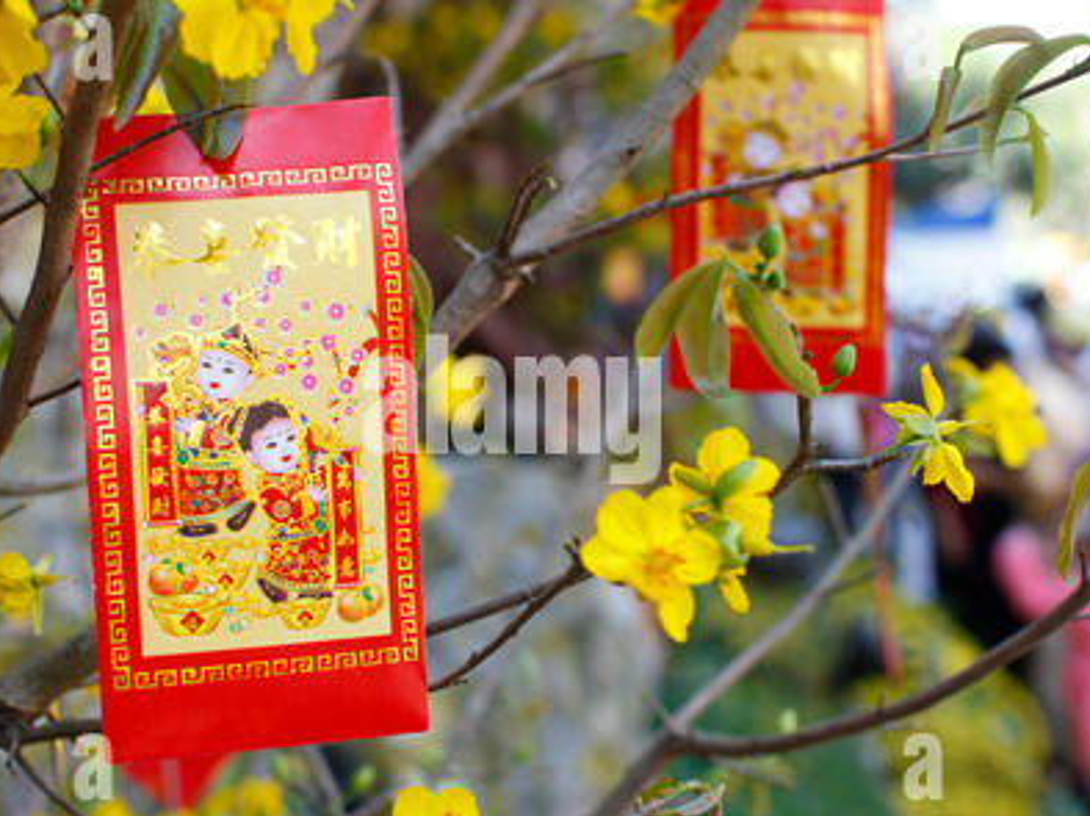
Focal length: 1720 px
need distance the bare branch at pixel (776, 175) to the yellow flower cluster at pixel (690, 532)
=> approx. 114 millimetres
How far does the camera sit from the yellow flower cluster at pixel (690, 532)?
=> approx. 403 millimetres
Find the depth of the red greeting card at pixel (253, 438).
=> approx. 424 millimetres
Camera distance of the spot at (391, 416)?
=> approx. 428 millimetres
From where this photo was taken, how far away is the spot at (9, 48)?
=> approx. 382 millimetres
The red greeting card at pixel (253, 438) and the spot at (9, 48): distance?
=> approx. 108 millimetres
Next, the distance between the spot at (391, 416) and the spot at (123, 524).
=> approx. 71 millimetres
